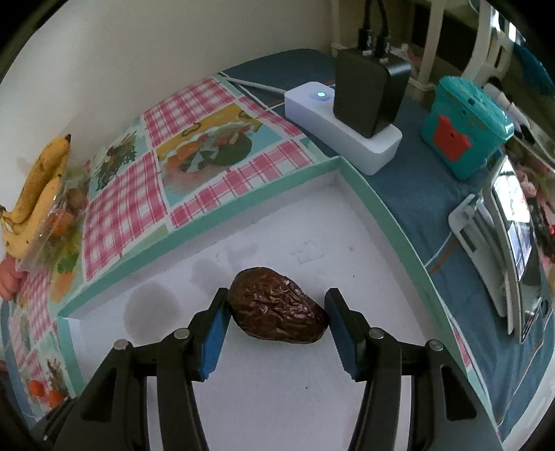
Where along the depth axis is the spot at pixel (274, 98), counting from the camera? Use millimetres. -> About 213 mm
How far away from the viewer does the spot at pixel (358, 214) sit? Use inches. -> About 5.4 in
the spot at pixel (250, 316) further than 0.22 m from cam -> No
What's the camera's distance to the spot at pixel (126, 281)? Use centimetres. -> About 13.3 cm
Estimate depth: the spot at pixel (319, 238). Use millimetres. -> About 139 mm
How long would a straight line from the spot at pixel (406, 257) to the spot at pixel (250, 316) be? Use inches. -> About 3.6 in
